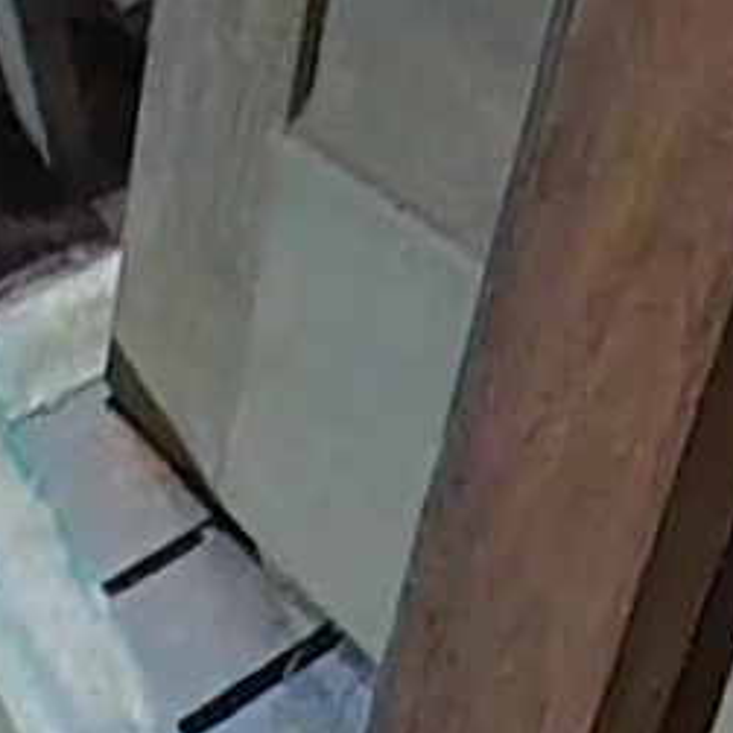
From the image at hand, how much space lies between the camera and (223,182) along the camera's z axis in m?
0.856

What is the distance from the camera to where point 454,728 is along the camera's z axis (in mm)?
658

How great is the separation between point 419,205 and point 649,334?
20.6 cm

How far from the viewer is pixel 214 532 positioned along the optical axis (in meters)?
0.884

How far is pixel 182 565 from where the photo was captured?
857 millimetres

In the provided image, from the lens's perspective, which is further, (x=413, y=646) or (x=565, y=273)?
(x=413, y=646)

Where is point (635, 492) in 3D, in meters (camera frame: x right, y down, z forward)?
(0.085, 0.040, 0.571)

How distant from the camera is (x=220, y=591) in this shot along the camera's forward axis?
858mm

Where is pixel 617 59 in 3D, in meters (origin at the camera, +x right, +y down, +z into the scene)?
(0.074, -0.090, 0.537)

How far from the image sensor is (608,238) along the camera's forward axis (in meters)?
0.565

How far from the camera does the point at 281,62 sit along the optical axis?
78.6cm

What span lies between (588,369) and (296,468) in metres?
0.286

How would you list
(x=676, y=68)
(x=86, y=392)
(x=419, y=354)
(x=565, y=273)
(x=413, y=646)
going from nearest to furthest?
(x=676, y=68), (x=565, y=273), (x=413, y=646), (x=419, y=354), (x=86, y=392)

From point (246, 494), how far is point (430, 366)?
0.173 meters

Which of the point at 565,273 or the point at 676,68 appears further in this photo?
the point at 565,273

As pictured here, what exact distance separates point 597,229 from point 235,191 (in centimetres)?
31.5

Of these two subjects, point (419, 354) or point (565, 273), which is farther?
point (419, 354)

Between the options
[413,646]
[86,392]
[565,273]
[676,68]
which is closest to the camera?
[676,68]

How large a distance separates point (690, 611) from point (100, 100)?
1.758 ft

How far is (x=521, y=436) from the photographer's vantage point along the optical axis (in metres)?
0.613

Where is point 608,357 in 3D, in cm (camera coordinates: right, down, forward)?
(7.7, -0.3, 57.5)

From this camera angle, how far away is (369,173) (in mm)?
759

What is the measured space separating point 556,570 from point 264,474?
281 millimetres
